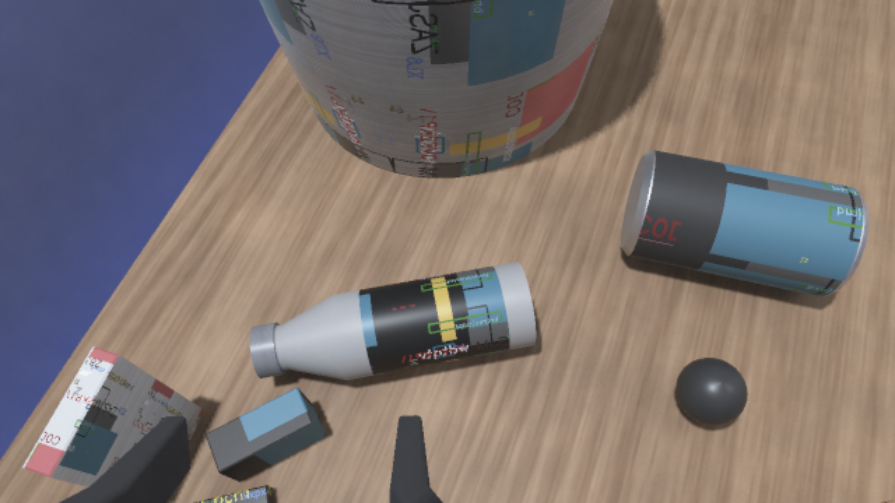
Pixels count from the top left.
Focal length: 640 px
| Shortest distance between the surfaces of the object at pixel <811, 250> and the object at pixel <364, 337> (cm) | 6.7 cm |
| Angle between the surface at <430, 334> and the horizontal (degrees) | 39° |
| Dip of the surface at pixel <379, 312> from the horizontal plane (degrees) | 1° |
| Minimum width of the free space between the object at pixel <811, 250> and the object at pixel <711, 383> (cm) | 5.2 cm |
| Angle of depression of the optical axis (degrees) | 62° |
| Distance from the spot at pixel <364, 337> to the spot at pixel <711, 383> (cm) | 18.5 cm |
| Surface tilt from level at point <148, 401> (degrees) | 90° |
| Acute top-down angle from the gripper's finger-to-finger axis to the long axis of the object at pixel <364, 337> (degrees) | 10° |
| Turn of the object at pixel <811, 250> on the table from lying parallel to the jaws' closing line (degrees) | 15° |
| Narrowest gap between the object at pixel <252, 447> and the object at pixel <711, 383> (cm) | 19.8 cm |
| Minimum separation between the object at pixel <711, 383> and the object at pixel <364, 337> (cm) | 8.1 cm |
